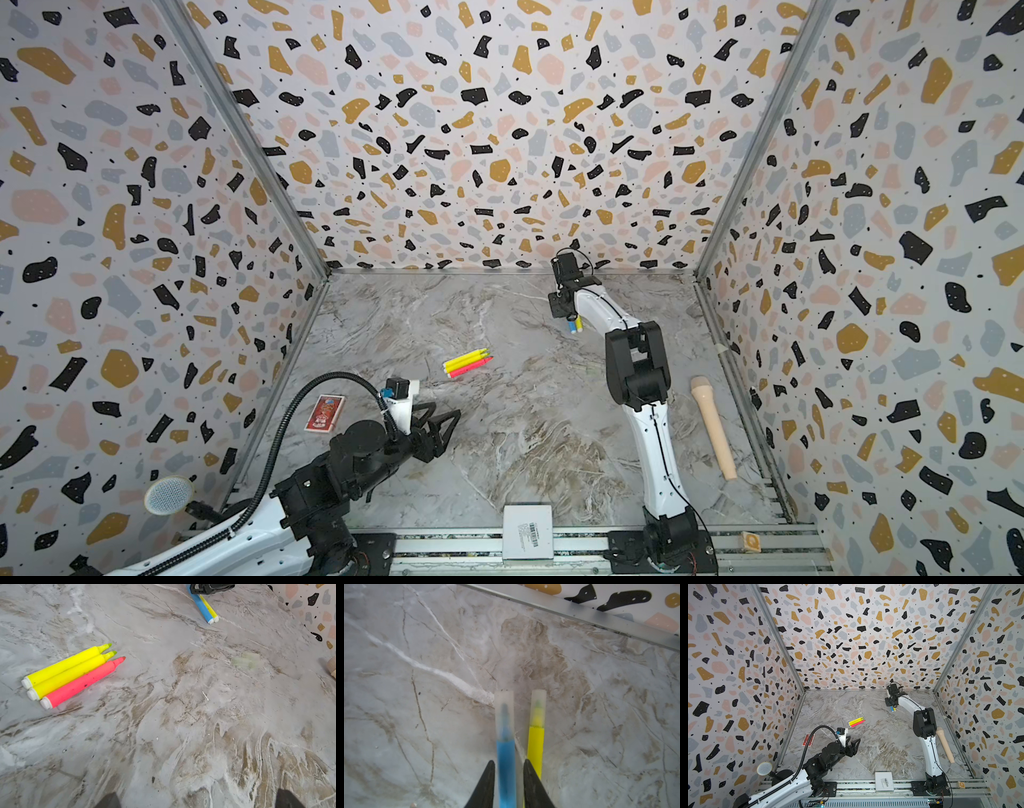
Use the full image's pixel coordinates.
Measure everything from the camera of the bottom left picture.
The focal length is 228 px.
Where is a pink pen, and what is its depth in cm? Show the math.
Pixel: (83, 683)
Edges: (43, 705), (123, 660)
Span in pixels = √((123 − 43)² + (705 − 660)²) = 92 px
Actual span ≈ 11.5 cm
Distance from the camera = focal length × actual span ÷ span in pixels = 228 × 11.5 ÷ 92 = 28.5 cm
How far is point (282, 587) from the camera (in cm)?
84.7
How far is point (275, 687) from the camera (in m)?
0.459
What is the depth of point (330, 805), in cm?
33.8
